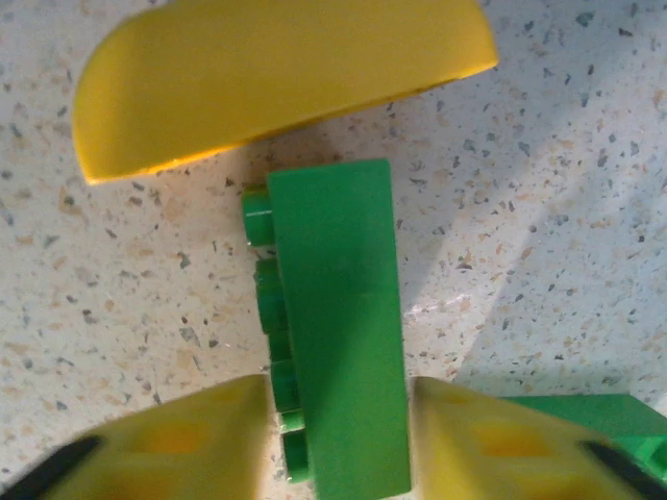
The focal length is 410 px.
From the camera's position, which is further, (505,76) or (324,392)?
(505,76)

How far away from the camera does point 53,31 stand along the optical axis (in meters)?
0.076

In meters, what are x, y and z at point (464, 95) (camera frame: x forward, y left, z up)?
(0.094, -0.031, 0.036)

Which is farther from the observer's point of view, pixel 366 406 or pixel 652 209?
pixel 652 209

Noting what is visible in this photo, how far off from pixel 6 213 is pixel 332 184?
6.9cm

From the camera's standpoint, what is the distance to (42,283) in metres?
0.086

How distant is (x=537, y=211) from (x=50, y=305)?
0.387ft

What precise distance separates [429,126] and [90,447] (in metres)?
0.090

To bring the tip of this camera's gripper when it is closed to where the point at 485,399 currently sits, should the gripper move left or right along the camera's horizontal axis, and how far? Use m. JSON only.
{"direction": "right", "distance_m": 0.028}

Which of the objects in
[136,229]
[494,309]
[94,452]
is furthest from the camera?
[494,309]

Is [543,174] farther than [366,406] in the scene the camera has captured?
Yes

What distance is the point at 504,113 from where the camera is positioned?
9.7 centimetres

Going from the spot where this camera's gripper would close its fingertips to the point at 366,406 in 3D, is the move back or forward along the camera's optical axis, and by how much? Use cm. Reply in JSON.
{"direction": "back", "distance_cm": 1.7}

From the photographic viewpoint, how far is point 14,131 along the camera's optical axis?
0.079 m

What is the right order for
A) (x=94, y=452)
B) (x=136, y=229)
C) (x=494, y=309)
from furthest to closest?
(x=494, y=309) → (x=136, y=229) → (x=94, y=452)

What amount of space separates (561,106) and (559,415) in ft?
0.268

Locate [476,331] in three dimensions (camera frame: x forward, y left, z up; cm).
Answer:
(11.0, -3.9, -2.2)

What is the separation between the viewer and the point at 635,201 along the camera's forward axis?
0.110 meters

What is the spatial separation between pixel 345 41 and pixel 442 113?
0.145ft

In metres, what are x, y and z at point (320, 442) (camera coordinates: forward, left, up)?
(0.077, 0.002, -0.037)

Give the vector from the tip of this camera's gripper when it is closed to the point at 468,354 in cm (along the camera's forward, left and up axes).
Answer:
(1.8, -3.6, 0.5)

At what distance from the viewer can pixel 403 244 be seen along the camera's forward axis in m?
0.100

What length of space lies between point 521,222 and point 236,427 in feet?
0.274

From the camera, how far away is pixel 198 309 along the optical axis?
9.4 centimetres

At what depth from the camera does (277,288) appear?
71mm

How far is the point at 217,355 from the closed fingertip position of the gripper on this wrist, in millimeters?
31

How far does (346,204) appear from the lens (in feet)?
0.209
